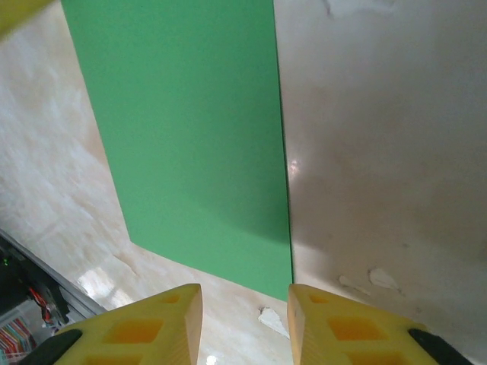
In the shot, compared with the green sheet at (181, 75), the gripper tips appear lower.
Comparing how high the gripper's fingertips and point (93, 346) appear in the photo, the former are higher.
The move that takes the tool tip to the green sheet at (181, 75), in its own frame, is 2.1 cm left, 6.2 cm up and 3.6 cm forward.
